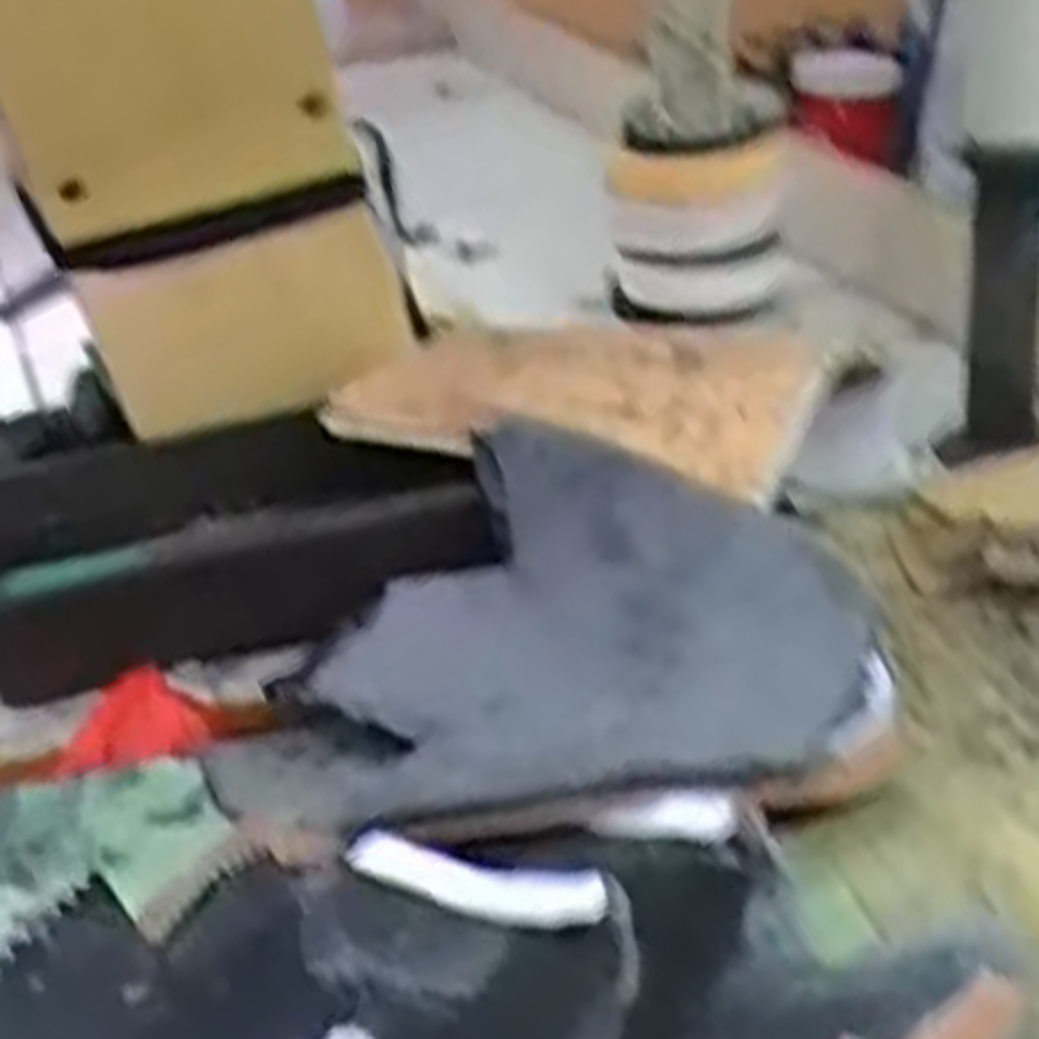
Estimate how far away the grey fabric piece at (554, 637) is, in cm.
61.0
